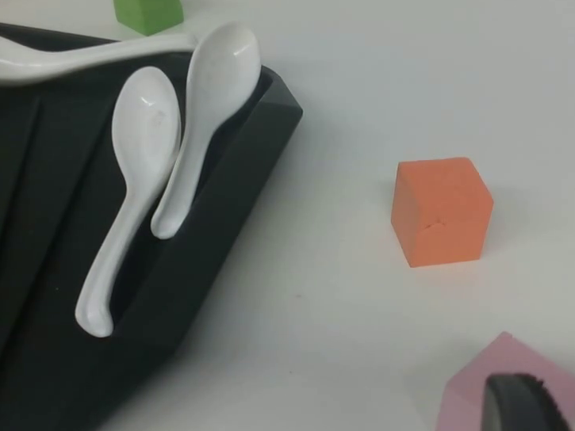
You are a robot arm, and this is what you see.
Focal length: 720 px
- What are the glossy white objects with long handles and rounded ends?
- They are white spoons.
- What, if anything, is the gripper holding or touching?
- The gripper's dark tip is over a pink block at the lower right, but it isn't clear whether it is touching it.
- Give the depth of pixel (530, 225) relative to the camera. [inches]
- 14.0 inches
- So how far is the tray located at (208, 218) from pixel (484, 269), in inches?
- 5.1 inches
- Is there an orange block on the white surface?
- Yes, an orange block is sitting on the white surface.
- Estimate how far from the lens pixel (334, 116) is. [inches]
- 17.6 inches
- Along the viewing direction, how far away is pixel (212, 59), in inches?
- 15.8 inches
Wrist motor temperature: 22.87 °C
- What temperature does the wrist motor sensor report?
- 22.87 °C
